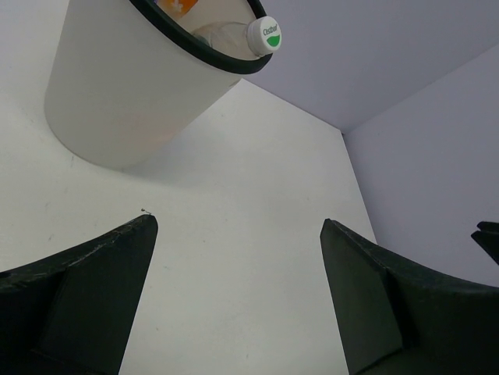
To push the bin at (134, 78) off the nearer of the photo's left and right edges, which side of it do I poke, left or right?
right
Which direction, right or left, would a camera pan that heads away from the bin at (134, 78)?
right
